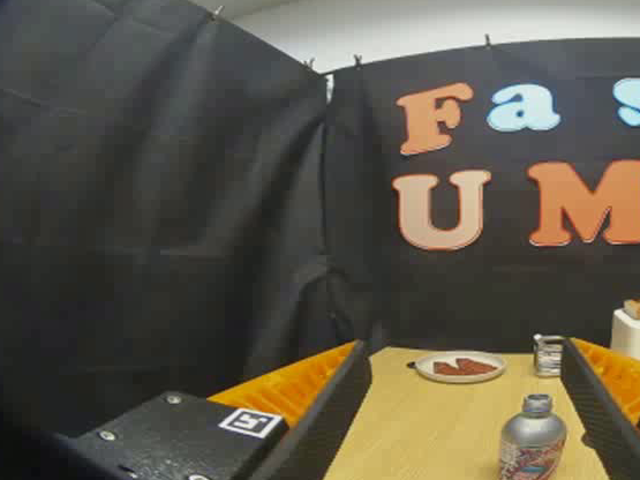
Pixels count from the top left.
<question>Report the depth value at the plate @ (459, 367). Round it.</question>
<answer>69cm</answer>
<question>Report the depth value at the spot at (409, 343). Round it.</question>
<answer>105cm</answer>
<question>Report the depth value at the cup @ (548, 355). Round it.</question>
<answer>59cm</answer>
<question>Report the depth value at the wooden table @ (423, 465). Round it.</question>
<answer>34cm</answer>
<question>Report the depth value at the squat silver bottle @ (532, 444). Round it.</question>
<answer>23cm</answer>
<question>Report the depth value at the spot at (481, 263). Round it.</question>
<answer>93cm</answer>
